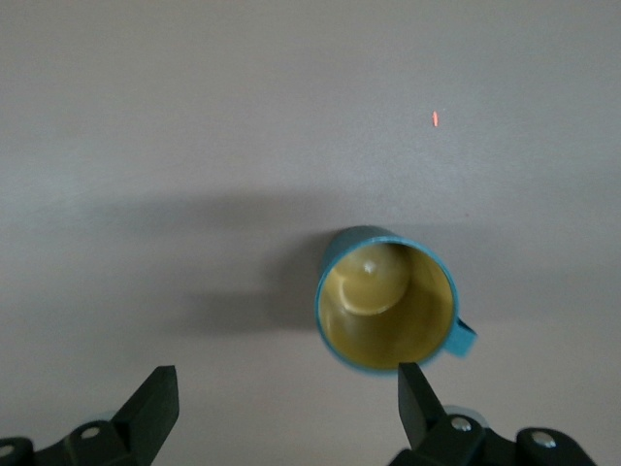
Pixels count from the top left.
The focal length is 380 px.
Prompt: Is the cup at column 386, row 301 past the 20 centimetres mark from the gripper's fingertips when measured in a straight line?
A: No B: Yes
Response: A

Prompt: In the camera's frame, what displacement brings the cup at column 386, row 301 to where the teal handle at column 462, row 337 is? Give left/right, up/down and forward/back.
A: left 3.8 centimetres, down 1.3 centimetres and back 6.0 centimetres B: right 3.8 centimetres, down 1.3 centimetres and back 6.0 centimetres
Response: B

